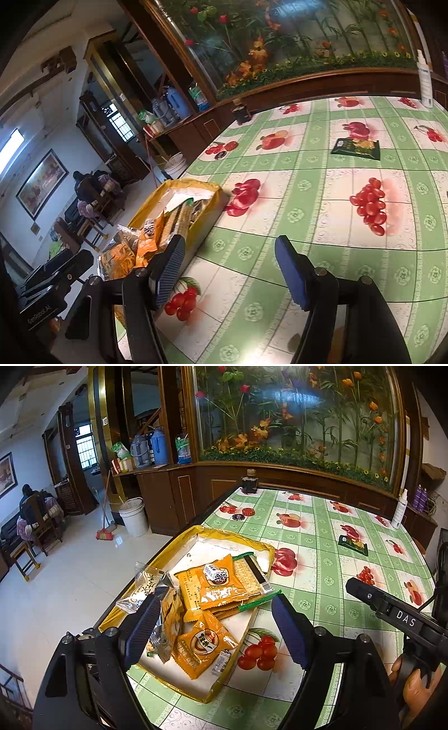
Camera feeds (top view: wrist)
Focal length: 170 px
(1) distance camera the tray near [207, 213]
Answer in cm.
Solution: Roughly 26.9 cm from the viewpoint.
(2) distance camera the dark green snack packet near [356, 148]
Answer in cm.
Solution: Roughly 22.9 cm from the viewpoint.
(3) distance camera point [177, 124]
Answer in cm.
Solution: Roughly 153.1 cm from the viewpoint.
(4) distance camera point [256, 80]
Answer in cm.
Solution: Roughly 108.0 cm from the viewpoint.
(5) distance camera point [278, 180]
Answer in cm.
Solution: Roughly 28.6 cm from the viewpoint.
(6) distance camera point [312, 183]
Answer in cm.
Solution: Roughly 24.4 cm from the viewpoint.
